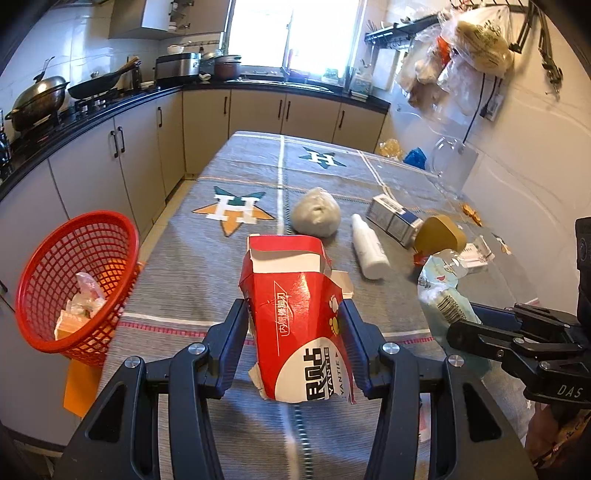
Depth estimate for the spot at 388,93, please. Somewhere near 1267 mm.
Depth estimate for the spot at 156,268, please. Somewhere near 192 mm.
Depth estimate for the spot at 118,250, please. Somewhere near 248 mm.
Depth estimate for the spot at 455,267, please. Somewhere near 132 mm.
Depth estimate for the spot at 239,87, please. Somewhere near 1189 mm.
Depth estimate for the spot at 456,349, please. Somewhere near 102 mm.
